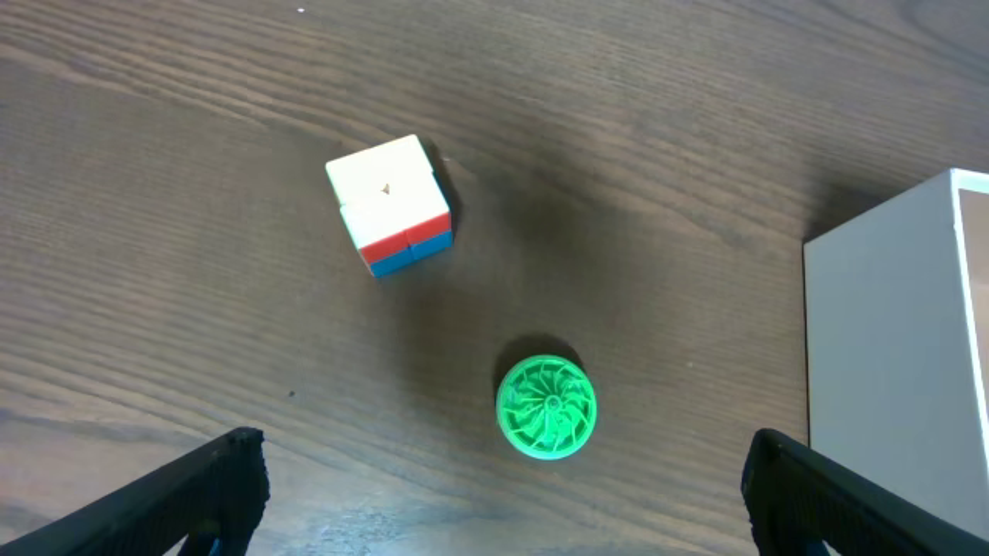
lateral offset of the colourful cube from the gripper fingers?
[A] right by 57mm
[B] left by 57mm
B
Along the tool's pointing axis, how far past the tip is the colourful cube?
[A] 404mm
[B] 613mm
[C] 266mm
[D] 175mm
D
